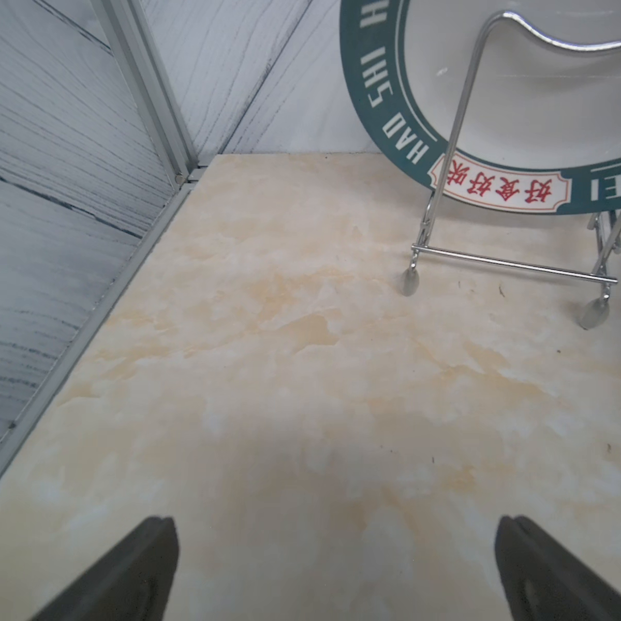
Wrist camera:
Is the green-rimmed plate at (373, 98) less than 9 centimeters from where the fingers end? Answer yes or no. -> No.
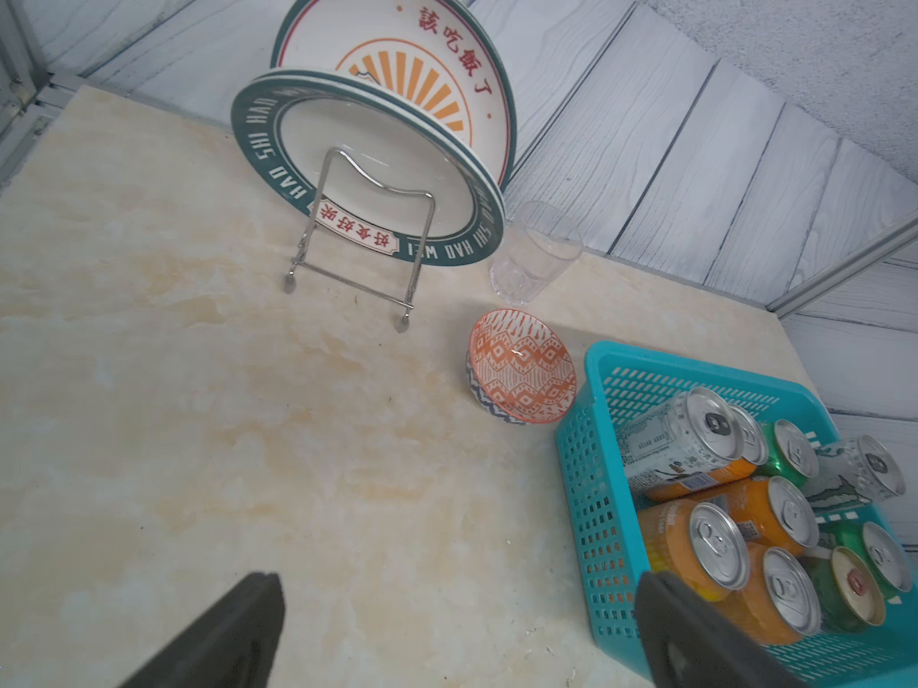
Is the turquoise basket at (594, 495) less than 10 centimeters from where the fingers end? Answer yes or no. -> No.
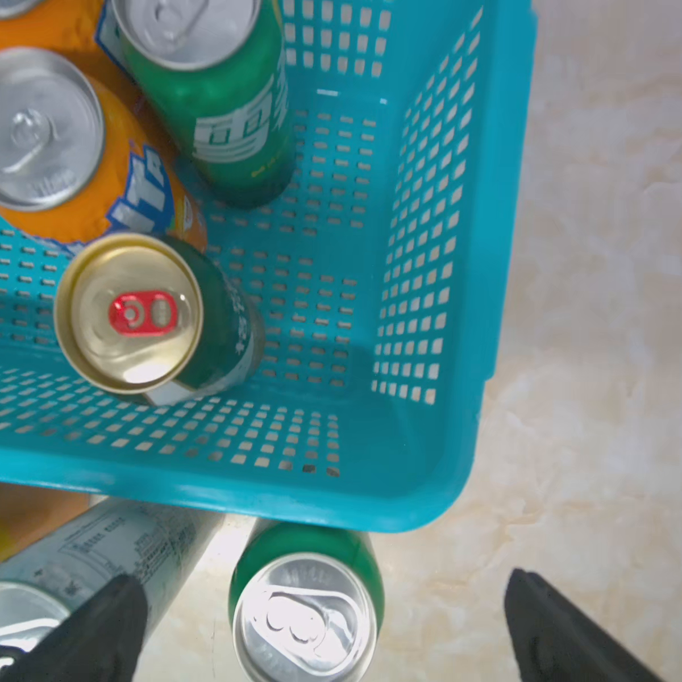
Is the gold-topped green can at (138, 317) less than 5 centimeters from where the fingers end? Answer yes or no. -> No.
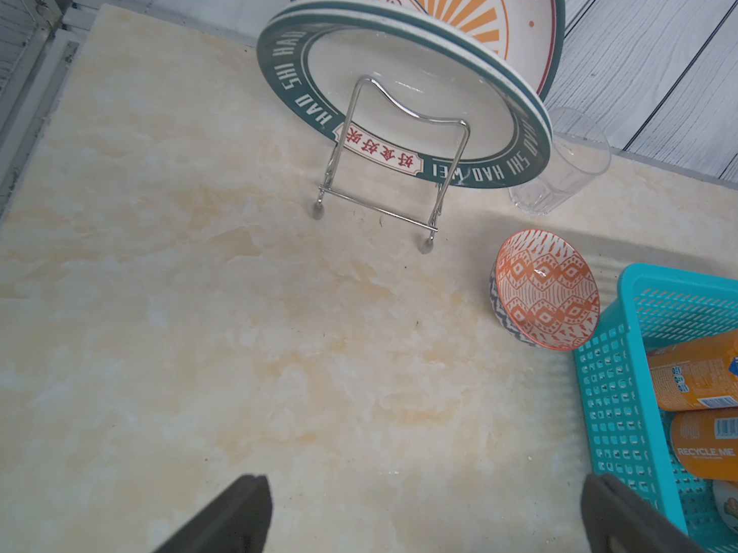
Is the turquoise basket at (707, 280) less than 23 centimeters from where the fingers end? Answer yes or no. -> No.
